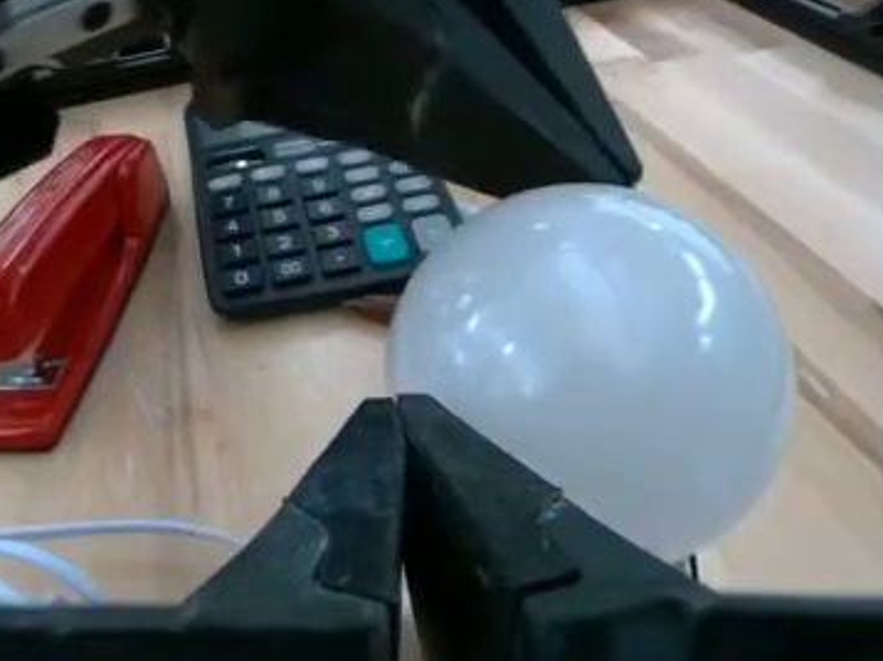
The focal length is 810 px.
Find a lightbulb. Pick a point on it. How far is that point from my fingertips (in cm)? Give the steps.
Where the fingertips would meet: pixel (404, 449), depth ≈ 10.9 cm
Lightbulb: pixel (588, 331), depth ≈ 11.6 cm
Ahead = object depth - fingertip depth = 11.6 - 10.9 = 0.7 cm
Right of the fingertips ≈ 2.7 cm
Down from the fingertips ≈ -1.6 cm
Total distance = sqrt(ahead^2 + right^2 + down^2) = sqrt(0.7^2 + 2.7^2 + (-1.6)^2) = 3.2 cm
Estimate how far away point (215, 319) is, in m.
0.36
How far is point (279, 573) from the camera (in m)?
0.06
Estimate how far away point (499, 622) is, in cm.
6.4
